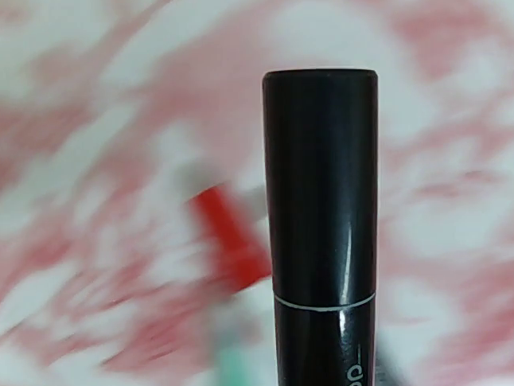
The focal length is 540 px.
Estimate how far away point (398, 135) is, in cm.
22.0
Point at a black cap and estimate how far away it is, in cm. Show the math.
Pixel: (318, 112)
Endpoints: (320, 69), (320, 306)
Span in pixels = 306 - 69 = 237 px
Physical span ≈ 3.0 cm
Distance = focal length * physical span / span in pixels = 540 * 3.0 / 237 = 6.8 cm
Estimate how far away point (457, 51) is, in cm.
22.7
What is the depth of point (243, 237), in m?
0.19
